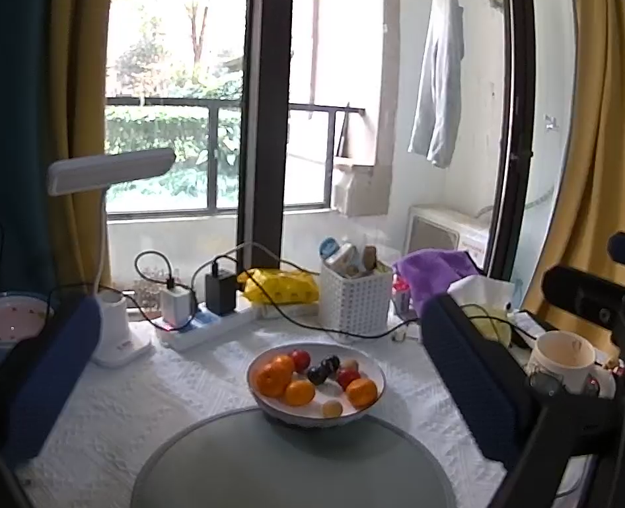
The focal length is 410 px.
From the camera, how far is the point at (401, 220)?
2.677 metres.
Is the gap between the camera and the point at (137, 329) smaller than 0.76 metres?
Yep.
